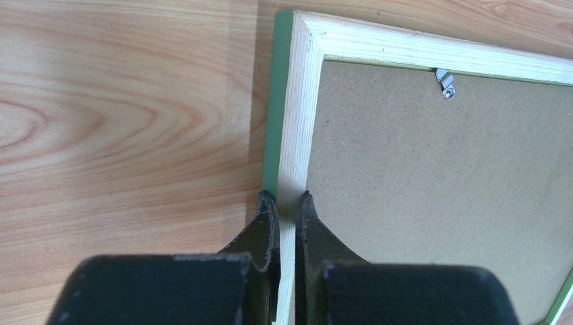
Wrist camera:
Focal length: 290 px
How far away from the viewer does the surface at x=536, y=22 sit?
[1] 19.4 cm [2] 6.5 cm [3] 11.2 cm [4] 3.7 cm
1
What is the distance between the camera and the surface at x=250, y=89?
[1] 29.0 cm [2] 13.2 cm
2
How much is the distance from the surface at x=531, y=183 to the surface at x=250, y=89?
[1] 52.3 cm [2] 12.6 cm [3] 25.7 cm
3
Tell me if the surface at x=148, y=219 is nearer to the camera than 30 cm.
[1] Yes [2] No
1
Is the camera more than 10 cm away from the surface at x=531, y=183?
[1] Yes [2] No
1
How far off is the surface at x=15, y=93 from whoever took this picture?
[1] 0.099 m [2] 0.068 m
1
